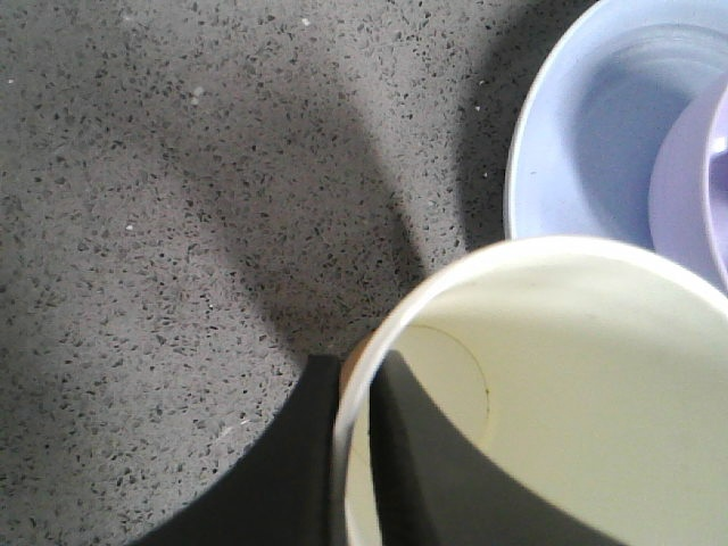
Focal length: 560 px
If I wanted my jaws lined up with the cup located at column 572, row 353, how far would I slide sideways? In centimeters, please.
Should be 5.9 cm to the right.

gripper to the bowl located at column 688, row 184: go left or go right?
Looks like right.

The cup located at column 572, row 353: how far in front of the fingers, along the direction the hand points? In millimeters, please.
28 mm ahead.

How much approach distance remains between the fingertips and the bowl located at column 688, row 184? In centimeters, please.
9.6 cm ahead.

